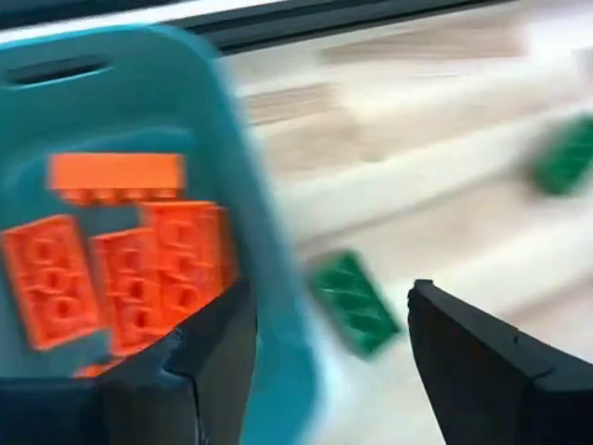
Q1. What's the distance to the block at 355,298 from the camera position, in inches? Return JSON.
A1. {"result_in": 9.7}

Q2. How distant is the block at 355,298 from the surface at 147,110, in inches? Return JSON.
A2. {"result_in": 6.6}

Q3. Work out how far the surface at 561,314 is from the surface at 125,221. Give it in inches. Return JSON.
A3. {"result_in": 12.4}

